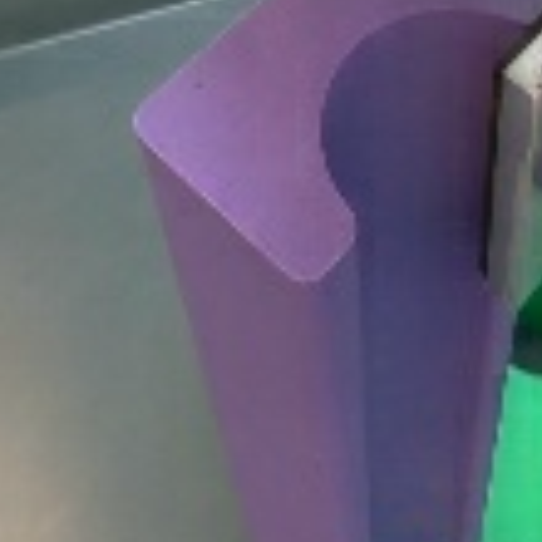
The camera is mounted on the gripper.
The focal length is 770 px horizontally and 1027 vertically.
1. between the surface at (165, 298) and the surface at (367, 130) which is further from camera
It would be the surface at (165, 298).
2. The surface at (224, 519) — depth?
About 31.1cm from the camera.
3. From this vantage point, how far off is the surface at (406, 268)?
Approximately 15.1cm.
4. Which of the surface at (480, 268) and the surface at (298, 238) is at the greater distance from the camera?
The surface at (480, 268) sits farther back.
